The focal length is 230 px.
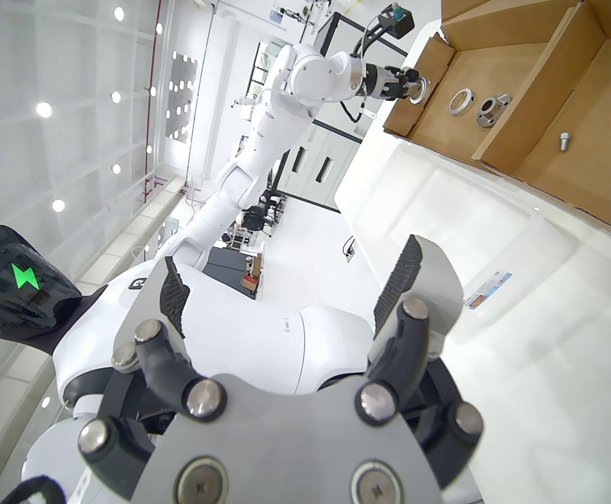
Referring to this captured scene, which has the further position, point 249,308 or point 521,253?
point 249,308

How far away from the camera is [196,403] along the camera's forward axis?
55 mm

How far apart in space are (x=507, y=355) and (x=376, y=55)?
1.08 m

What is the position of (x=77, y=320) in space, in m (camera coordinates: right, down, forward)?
(-0.402, 0.145, 0.421)

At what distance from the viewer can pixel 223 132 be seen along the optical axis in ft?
21.31

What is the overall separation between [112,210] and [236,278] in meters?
3.79

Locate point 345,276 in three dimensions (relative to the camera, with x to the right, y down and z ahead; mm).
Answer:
(495, 310, 2146)

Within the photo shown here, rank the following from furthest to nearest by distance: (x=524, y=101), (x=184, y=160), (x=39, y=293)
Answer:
(x=184, y=160), (x=39, y=293), (x=524, y=101)

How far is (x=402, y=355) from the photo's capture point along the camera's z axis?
0.06 m

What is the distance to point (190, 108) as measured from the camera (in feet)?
20.43

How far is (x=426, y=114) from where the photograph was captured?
0.51 meters

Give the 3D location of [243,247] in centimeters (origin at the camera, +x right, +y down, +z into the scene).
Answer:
(-123.3, 11.1, 584.3)

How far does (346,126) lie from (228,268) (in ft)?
14.52

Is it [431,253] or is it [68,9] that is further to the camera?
[68,9]

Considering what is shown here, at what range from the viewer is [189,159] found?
6865 mm

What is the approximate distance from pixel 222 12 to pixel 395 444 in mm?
7786

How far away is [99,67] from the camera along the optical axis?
14.169ft

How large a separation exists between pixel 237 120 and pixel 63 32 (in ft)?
12.12

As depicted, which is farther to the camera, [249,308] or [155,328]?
[249,308]

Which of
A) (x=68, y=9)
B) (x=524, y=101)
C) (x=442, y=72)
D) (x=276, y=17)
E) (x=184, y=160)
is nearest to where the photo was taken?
(x=524, y=101)

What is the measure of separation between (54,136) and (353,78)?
5.81 meters

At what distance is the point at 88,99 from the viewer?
428.9 centimetres

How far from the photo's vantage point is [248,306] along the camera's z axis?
51.0cm
